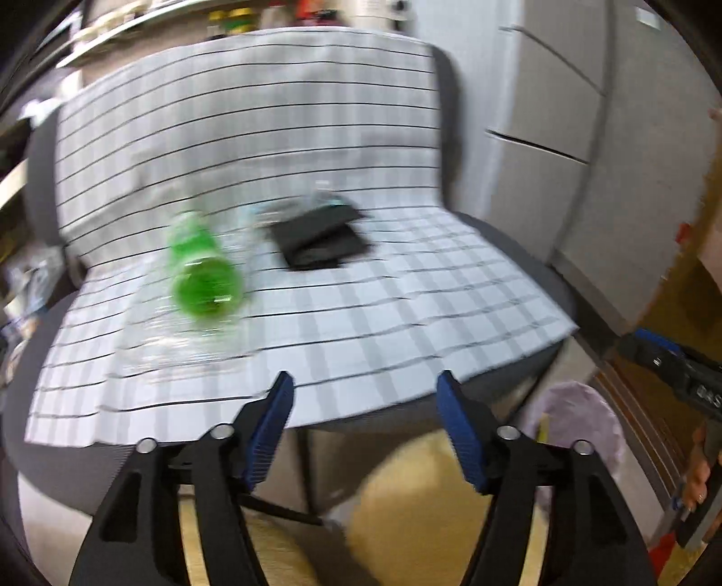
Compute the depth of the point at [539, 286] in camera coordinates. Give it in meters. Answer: Around 0.32 meters
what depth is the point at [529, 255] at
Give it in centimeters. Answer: Around 38 centimeters
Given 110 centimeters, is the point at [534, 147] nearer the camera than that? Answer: Yes
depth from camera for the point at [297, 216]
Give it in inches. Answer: Around 14 inches
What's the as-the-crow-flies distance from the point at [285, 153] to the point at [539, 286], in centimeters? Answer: Around 42 centimeters
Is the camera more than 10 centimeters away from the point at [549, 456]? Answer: No
